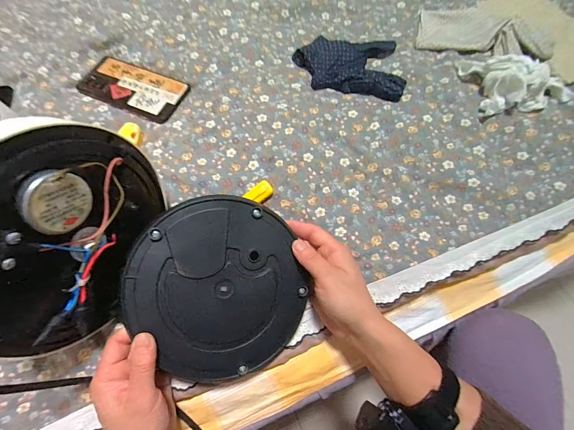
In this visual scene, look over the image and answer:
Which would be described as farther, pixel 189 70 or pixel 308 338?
pixel 189 70

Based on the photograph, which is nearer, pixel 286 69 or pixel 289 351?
pixel 289 351

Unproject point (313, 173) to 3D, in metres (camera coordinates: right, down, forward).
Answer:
(0.034, -0.053, 0.379)

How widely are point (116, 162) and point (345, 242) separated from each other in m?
0.26

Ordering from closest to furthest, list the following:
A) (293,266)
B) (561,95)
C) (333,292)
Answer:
(333,292) → (293,266) → (561,95)

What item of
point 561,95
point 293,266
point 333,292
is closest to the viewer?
point 333,292

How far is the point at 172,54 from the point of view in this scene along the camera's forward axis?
18.44 inches

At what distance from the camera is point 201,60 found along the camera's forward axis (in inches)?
17.85

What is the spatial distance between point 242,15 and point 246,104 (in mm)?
193

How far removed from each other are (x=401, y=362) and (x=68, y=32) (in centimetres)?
69.3

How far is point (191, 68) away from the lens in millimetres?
455

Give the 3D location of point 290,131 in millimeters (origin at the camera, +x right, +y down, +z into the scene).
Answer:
(4, -108, 387)

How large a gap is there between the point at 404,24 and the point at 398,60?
8.8 cm

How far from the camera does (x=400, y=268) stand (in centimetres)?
34.5

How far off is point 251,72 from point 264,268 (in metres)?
0.29

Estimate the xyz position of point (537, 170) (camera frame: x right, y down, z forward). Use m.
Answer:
(0.309, -0.054, 0.364)

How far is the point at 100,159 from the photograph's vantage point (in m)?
0.26

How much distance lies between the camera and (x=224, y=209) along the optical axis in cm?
31.0

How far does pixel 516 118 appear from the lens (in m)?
0.39

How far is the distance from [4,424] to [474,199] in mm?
565

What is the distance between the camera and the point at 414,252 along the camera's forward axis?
13.70 inches

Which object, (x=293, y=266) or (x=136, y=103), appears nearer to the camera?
(x=293, y=266)

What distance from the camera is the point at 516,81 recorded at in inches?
14.71
